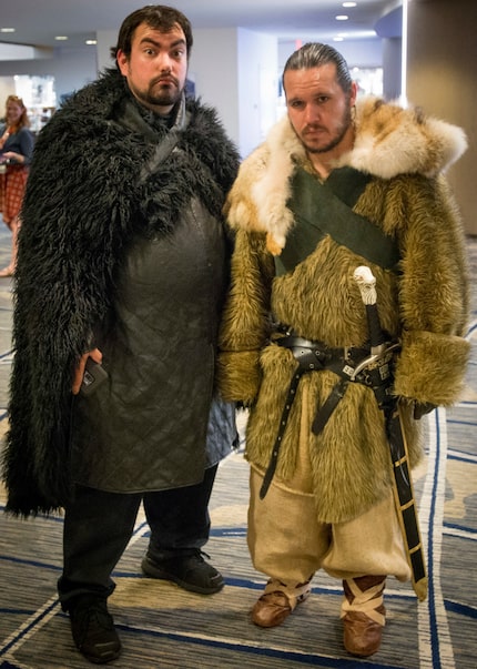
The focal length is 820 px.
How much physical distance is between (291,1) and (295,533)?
31.1 ft

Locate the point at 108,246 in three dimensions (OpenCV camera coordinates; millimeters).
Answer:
(-294, -198, 1858)

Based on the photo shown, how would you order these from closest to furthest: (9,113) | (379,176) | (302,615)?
(379,176), (302,615), (9,113)

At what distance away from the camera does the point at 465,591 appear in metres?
2.33

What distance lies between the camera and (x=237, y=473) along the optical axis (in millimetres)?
3176

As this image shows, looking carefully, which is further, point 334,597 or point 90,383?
point 334,597

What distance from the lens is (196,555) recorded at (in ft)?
7.89

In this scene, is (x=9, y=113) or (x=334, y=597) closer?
(x=334, y=597)

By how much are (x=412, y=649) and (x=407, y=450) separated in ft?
1.67

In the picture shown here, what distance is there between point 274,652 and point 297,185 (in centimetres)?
115

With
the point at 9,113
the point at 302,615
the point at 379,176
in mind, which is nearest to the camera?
the point at 379,176

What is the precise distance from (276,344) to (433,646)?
864 millimetres

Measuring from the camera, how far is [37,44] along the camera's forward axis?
16.2 metres

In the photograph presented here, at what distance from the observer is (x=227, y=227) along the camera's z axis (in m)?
2.02

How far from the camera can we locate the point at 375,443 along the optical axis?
6.32 ft

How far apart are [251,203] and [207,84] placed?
12462 mm

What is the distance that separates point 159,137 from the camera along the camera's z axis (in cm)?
196

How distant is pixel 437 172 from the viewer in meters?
1.82

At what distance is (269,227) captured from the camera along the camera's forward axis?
6.24 ft

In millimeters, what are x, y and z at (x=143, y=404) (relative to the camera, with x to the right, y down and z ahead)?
(-230, 170, 1999)

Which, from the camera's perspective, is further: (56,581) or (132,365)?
(56,581)

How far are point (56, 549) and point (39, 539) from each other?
3.8 inches

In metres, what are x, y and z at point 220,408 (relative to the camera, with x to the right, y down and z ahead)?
(-0.05, 0.20, 2.21)
